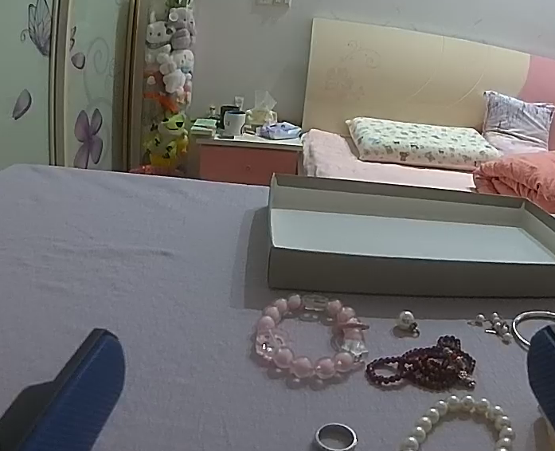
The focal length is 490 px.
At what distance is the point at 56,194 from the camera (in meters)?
0.522

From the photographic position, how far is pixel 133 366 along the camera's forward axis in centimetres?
27.4

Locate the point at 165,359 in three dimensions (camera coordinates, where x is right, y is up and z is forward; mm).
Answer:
(-69, -81, 283)

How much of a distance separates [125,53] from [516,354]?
7.325ft

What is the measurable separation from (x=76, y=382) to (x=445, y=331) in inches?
11.74

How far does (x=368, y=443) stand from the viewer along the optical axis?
231 mm

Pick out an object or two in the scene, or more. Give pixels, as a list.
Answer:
- pink bead bracelet (308, 349)
- silver ring (334, 441)

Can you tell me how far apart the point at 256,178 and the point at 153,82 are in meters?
0.654

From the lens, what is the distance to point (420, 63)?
2222 millimetres

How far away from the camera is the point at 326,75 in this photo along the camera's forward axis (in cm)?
224.1

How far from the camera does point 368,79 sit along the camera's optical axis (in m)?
2.246

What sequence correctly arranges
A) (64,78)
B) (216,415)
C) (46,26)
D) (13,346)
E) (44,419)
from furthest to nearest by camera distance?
1. (64,78)
2. (46,26)
3. (13,346)
4. (216,415)
5. (44,419)

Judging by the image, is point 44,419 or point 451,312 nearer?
point 44,419

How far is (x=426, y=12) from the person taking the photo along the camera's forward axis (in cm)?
219.8

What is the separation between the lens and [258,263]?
0.418 meters

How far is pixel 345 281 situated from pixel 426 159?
170.0 centimetres

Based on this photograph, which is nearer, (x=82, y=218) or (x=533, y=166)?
(x=82, y=218)

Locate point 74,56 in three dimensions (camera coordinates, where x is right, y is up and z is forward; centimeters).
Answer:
(-73.2, 58.0, 155.9)
